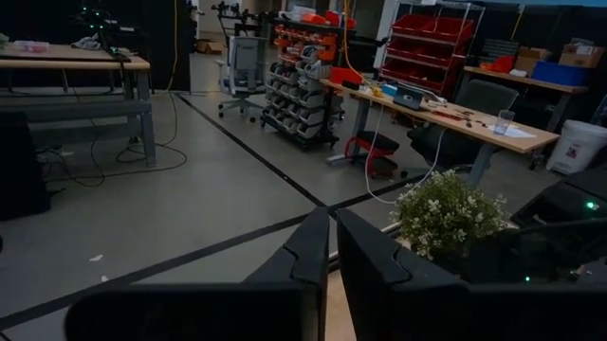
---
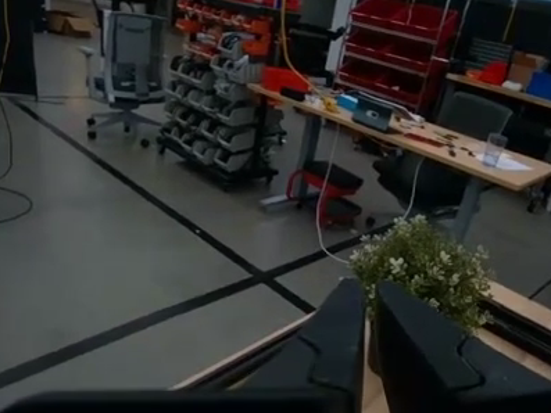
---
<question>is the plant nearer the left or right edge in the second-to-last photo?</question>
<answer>Right.</answer>
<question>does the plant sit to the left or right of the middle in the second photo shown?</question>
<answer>Right.</answer>
